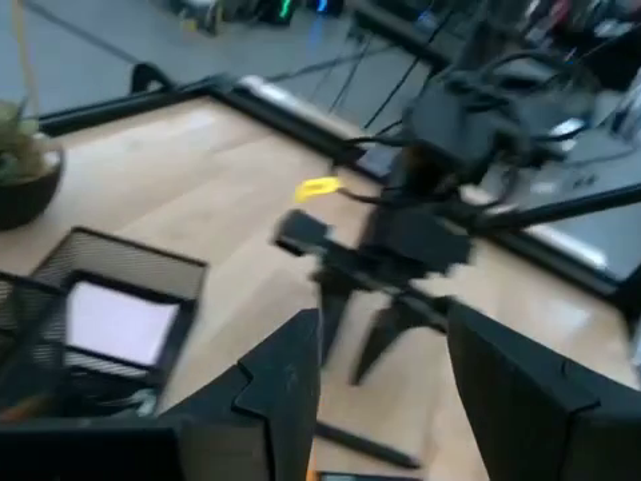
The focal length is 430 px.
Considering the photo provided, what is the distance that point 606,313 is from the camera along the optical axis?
1.943 ft

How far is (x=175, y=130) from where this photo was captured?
60.8 cm

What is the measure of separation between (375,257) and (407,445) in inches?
5.86

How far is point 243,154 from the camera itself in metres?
0.617

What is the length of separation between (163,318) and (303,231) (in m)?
0.132

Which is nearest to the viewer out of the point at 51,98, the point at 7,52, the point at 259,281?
the point at 259,281

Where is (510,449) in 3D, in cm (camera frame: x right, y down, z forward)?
(3.3, 3.6, 7.3)

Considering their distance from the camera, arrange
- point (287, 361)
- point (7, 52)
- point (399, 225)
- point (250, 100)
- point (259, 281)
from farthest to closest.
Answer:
point (7, 52)
point (250, 100)
point (259, 281)
point (399, 225)
point (287, 361)

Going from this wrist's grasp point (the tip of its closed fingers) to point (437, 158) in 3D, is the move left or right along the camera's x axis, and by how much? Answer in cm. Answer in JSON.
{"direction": "right", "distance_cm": 6.8}

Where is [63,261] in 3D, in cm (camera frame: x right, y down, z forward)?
(-19.1, 1.5, 32.9)

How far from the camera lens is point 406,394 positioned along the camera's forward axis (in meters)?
0.370

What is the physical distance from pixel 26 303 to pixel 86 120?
37.6cm

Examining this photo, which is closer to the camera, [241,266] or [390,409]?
[390,409]

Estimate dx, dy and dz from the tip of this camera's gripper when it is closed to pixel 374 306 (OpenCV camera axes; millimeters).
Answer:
(41, 49, 340)

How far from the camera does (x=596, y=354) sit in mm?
505

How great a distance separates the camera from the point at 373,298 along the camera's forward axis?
0.458 meters

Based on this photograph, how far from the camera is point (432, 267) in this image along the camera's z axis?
0.306 m

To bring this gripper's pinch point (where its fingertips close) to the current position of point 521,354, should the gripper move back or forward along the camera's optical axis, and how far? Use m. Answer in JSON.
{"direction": "back", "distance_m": 0.034}

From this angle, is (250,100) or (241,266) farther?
(250,100)

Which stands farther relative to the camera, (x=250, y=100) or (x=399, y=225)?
(x=250, y=100)

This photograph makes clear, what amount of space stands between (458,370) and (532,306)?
1.687 ft

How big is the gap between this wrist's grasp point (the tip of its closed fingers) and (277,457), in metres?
0.051

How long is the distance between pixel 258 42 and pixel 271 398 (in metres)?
4.502

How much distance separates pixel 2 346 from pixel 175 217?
0.746ft

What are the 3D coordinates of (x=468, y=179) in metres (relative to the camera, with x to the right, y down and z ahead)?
(0.109, -0.045, 0.313)

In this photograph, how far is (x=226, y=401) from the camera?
62 millimetres

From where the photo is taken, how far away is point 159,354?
31.7cm
